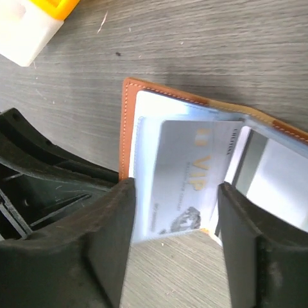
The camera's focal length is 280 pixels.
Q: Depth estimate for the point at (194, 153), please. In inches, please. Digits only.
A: 6
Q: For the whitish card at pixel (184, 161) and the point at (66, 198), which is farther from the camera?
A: point at (66, 198)
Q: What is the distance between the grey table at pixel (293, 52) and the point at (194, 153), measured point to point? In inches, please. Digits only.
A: 3
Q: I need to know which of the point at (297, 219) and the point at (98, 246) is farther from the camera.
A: point at (297, 219)
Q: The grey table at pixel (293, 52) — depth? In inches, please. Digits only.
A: 5
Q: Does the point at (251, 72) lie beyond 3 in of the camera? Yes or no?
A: Yes
